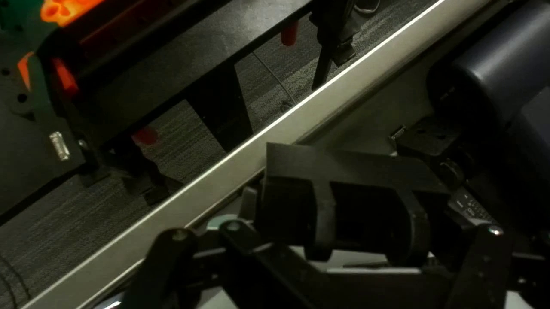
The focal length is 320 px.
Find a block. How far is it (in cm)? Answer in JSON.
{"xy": [343, 165], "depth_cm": 13.8}
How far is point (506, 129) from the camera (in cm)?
18.8
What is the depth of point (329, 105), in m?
0.165
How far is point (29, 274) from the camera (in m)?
1.033
